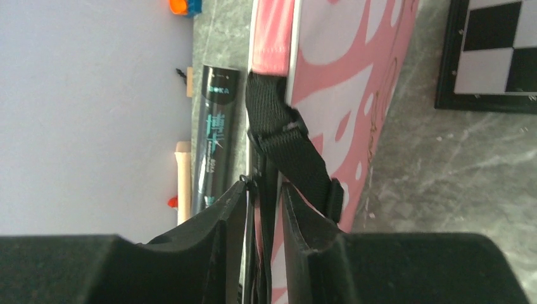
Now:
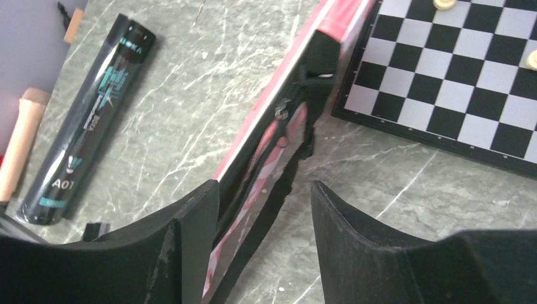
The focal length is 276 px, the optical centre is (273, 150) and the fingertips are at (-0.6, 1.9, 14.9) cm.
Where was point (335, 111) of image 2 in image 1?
[441, 100]
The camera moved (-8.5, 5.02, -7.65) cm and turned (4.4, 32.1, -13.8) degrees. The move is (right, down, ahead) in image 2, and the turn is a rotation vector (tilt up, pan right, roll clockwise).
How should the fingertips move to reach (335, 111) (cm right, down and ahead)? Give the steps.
Same point in image 1: (441, 100)
Lens distortion: small
Without the rotation = (441, 100) rotated by (-4.4, -32.1, 13.8) degrees = (273, 146)
Parallax in x = 273 - 335 = -62 px
Pixels from centre = 273 - 273 = 0 px
Depth = (focal length · move right - pixels from centre · move ahead) / parallax = (276 · (-8.5) - 0 · (-7.65)) / (-62) = (-2346 - 0) / (-62) = -2346 / (-62) = 37.8 cm
Right of the camera ≈ 8.6 cm
Down from the camera ≈ -5.5 cm
Offset = (right, down, depth) - fingertips = (8.6, -5.5, 37.8) - (-0.6, 1.9, 14.9) = (9.2, -7.4, 22.9) cm
Between the fingers? no
